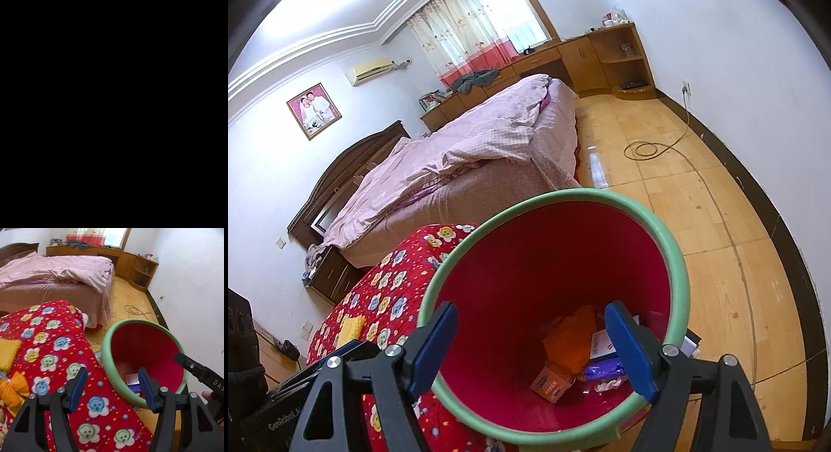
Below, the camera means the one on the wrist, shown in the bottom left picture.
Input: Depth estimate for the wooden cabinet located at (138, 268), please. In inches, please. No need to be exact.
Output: 82 in
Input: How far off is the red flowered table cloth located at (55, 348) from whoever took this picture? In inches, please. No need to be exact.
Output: 8 in
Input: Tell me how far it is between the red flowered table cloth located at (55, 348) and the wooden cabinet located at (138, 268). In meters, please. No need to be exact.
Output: 2.69 m
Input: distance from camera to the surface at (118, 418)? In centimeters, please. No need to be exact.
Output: 14 cm
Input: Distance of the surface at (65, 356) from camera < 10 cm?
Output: nope
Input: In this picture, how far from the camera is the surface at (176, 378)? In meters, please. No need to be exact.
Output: 0.25 m
